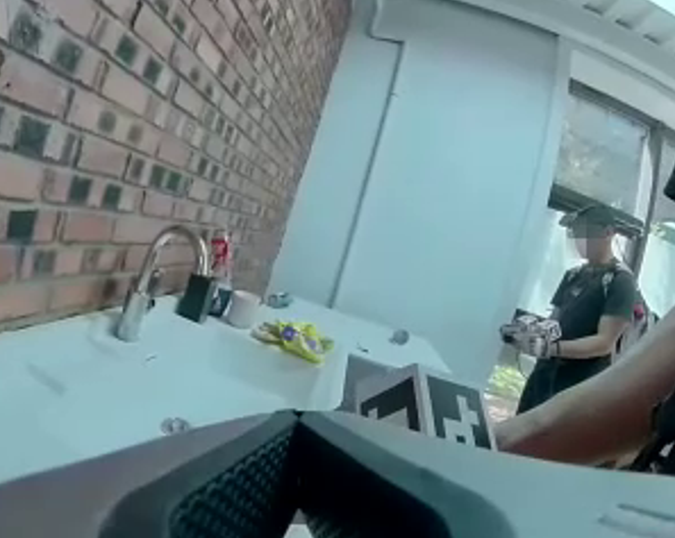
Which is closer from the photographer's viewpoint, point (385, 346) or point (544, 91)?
point (385, 346)

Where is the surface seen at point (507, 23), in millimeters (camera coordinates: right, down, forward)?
(1111, -1517, 1774)

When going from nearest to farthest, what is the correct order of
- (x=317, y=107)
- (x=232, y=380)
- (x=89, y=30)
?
1. (x=89, y=30)
2. (x=232, y=380)
3. (x=317, y=107)

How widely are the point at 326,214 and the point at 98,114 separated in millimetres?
1570

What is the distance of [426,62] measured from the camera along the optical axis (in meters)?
1.834

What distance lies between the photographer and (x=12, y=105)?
0.282 metres

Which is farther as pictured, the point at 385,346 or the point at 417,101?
the point at 417,101

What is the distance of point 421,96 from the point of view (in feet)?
6.092

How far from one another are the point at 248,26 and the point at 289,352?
35.17 inches

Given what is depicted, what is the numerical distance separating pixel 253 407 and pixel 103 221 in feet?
1.484

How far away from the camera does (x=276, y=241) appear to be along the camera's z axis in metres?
1.866

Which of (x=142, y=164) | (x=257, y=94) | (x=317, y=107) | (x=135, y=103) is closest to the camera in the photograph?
(x=135, y=103)

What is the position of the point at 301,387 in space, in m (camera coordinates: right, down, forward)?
(-0.083, 0.281, 0.792)

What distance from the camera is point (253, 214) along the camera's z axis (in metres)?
1.335

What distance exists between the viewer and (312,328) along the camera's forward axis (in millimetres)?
1049

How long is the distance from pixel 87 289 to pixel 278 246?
1412 millimetres

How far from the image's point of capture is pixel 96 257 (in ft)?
1.762

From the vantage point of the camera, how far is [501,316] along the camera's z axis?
1941 millimetres

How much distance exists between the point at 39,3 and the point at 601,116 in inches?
115.95

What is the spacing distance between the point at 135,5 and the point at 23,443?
25.19 inches

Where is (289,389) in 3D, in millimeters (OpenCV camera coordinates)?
(-107, 281, 773)

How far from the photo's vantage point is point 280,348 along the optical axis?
0.921m

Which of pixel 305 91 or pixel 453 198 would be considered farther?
pixel 453 198
